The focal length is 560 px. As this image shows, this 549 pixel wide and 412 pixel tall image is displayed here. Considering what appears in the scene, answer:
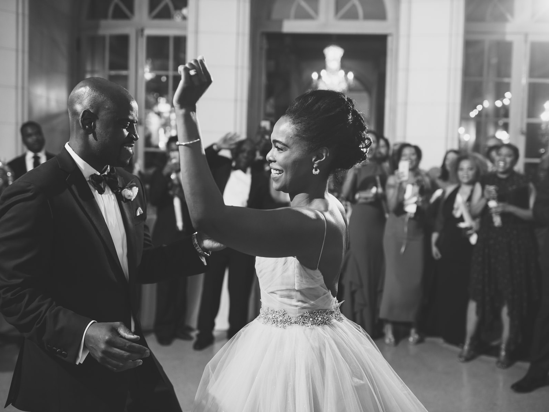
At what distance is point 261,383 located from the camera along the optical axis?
168 centimetres

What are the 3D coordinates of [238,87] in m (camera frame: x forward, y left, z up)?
(7.29, 0.47, 1.54)

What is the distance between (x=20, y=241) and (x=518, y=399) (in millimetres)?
3703

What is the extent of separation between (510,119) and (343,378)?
6.96 meters

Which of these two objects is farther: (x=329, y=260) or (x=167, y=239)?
(x=167, y=239)

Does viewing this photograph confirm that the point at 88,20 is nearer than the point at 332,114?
No

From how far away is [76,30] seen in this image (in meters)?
8.38

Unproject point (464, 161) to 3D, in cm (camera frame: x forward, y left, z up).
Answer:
(526, -178, 41)

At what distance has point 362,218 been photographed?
5486 millimetres

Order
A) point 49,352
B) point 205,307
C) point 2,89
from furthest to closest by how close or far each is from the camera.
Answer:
point 2,89 > point 205,307 > point 49,352

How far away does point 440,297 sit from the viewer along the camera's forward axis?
216 inches

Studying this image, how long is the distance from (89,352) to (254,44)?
22.1ft

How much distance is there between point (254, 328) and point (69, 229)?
679mm

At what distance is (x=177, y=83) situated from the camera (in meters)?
8.00

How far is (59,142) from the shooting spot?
8204 mm

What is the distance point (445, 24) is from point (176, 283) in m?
4.64

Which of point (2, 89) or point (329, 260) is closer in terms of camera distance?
point (329, 260)

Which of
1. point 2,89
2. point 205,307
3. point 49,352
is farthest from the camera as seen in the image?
point 2,89

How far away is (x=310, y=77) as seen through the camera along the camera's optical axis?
17.0 meters

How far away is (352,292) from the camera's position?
18.0 ft

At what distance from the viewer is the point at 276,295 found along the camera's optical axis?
72.6 inches

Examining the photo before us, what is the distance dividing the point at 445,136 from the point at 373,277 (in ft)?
8.20

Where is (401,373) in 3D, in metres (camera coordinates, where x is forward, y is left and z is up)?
(4.57, -1.04, -1.36)
